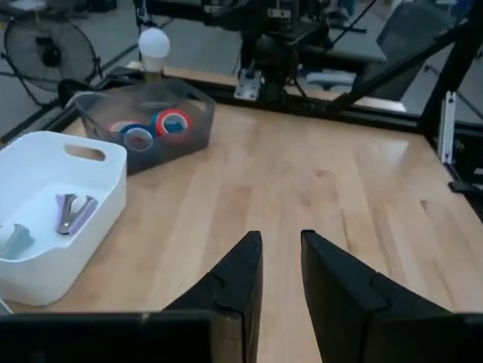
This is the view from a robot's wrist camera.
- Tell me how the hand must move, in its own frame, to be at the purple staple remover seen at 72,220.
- You'd move 0.225 m to the left, 0.119 m down and 0.257 m forward.
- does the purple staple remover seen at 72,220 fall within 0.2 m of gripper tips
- no
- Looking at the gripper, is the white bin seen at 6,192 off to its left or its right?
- Left, judging by the image.
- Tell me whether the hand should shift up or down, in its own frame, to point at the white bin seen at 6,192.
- To aim directly at the white bin seen at 6,192, the end effector must shift, in its own frame, down.
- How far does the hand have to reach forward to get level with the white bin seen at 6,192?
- Something like 0.265 m.
